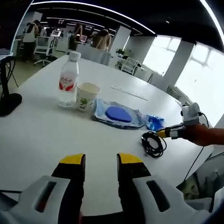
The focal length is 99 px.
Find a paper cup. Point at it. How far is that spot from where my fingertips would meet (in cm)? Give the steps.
Where the fingertips would meet: at (99, 149), depth ≈ 12.4 cm
Paper cup: at (87, 95), depth ≈ 28.2 cm
Ahead = object depth - fingertip depth = 28.2 - 12.4 = 15.8 cm
Right of the fingertips ≈ -3.8 cm
Down from the fingertips ≈ -9.5 cm
Distance = sqrt(ahead^2 + right^2 + down^2) = sqrt(15.8^2 + (-3.8)^2 + (-9.5)^2) = 18.8 cm
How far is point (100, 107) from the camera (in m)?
0.348
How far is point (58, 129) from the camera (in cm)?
24.0
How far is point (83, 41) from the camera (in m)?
2.619
